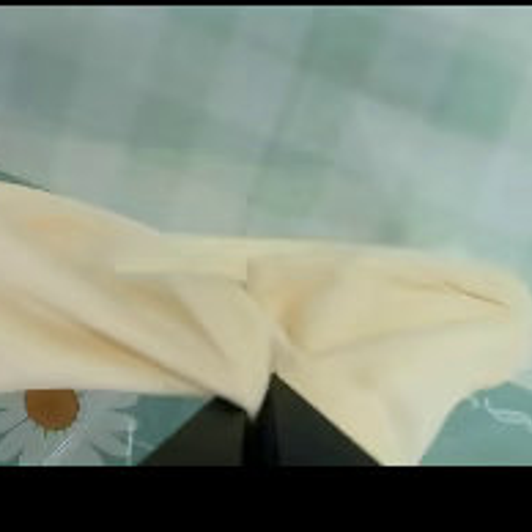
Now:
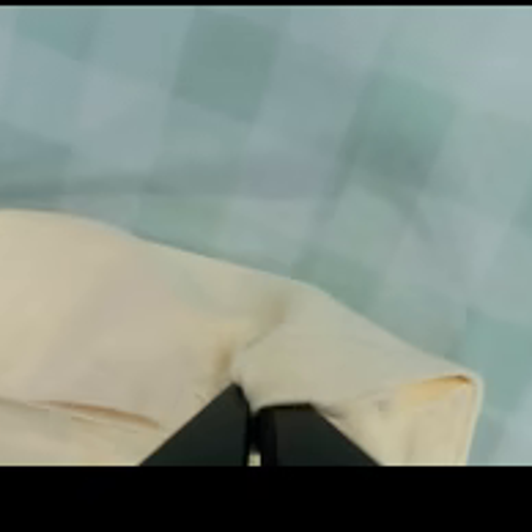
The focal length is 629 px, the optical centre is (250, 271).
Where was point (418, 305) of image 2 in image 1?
[355, 184]
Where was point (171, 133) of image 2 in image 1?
[162, 47]
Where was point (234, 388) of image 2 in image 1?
on the gripper
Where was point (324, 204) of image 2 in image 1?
[283, 104]
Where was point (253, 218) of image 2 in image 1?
[227, 116]
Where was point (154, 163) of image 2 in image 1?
[149, 72]
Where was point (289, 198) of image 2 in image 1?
[255, 100]
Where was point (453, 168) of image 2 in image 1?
[380, 73]
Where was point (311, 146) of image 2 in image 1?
[272, 57]
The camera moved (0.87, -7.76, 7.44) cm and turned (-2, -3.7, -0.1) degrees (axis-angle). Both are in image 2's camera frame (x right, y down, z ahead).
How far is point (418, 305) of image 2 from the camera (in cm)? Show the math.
Same point in image 1: (355, 184)
Lens distortion: small
Without the rotation = (355, 184) rotated by (2, 3.7, 0.1) degrees = (398, 160)
Disparity in y = 160 - 305 = -145 px
Pixels from centre = 160 - 271 = -111 px
Depth = (focal length × move down - pixels from centre × move ahead) / disparity = (629 × (-7.76) - (-111) × 7.44) / (-145) = (-4881.04 - (-825.84)) / (-145) = -4055.2 / (-145) = 28.0 cm
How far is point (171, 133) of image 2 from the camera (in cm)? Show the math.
Same point in image 1: (162, 47)
Lens distortion: small
Without the rotation = (162, 47) rotated by (2, 3.7, 0.1) degrees = (203, 23)
Disparity in y = 23 - 133 = -110 px
Pixels from centre = 23 - 271 = -248 px
Depth = (focal length × move down - pixels from centre × move ahead) / disparity = (629 × (-7.76) - (-248) × 7.44) / (-110) = (-4881.04 - (-1845.12)) / (-110) = -3035.92 / (-110) = 27.6 cm
